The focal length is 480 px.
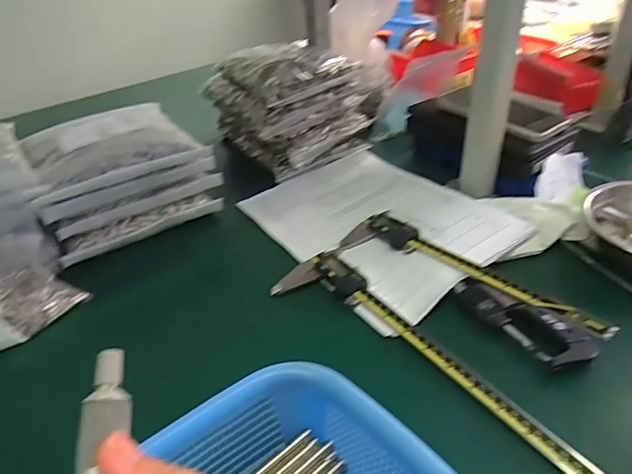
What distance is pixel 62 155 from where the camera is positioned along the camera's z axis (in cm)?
53.8

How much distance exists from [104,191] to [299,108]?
260 mm

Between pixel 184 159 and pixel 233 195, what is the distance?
0.800ft

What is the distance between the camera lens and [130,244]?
1.889ft

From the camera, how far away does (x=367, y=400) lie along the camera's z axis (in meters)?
0.31

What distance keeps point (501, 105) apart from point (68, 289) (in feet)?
1.64

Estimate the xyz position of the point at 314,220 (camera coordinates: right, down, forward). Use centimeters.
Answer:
(-0.1, -2.0, 58.4)

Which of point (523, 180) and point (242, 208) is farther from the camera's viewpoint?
point (242, 208)

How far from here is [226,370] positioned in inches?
17.61

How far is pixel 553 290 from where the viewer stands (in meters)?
0.51

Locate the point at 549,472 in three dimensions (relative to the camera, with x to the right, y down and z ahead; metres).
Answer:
(0.163, 0.165, 0.334)

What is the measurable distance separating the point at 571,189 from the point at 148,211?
0.51 meters

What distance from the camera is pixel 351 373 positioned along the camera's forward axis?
42.4 cm

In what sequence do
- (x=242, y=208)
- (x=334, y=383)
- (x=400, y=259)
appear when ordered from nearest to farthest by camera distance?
(x=334, y=383) → (x=400, y=259) → (x=242, y=208)

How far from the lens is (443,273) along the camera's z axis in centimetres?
47.1

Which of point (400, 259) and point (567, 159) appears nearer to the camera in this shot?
point (400, 259)

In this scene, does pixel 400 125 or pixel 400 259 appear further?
pixel 400 125

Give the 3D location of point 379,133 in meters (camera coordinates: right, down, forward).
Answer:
(0.097, -0.157, 0.729)

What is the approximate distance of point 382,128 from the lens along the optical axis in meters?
0.73

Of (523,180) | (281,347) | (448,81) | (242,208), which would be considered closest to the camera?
(281,347)

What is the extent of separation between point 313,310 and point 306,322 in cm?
1.5

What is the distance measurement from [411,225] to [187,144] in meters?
0.28

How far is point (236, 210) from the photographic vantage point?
61.9 cm
